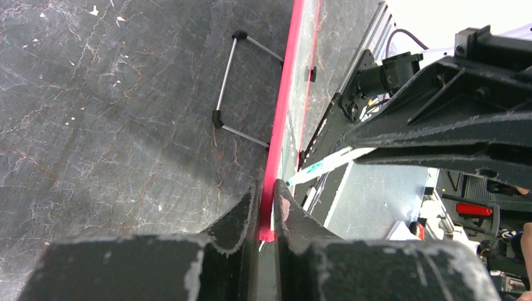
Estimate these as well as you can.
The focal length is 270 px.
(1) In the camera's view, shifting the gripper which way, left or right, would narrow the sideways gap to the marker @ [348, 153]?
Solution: right
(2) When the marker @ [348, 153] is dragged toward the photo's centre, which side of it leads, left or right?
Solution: left
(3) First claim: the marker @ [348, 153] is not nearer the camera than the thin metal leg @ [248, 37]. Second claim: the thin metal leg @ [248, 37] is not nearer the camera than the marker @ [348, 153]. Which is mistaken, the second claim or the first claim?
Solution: the first claim
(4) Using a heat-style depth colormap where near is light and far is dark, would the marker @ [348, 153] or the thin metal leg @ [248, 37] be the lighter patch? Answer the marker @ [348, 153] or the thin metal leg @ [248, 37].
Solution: the marker
